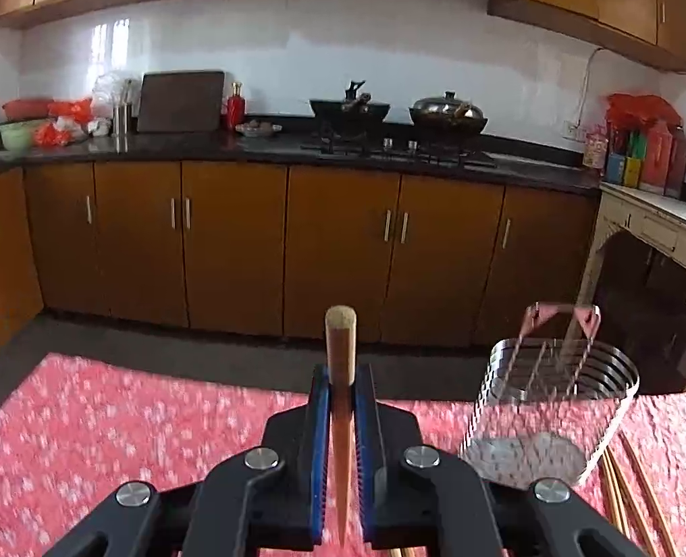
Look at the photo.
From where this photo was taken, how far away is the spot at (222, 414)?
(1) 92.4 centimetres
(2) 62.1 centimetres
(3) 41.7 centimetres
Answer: 3
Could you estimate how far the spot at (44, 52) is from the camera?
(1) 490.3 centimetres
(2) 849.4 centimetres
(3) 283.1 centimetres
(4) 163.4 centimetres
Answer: 4
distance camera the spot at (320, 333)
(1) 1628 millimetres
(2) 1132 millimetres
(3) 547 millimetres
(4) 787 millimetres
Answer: 1
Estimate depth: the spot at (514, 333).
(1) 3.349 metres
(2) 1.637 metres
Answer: 2
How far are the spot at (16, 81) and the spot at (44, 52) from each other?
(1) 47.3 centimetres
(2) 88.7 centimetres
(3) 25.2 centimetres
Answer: 3
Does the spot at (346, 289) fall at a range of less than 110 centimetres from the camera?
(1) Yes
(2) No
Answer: 2
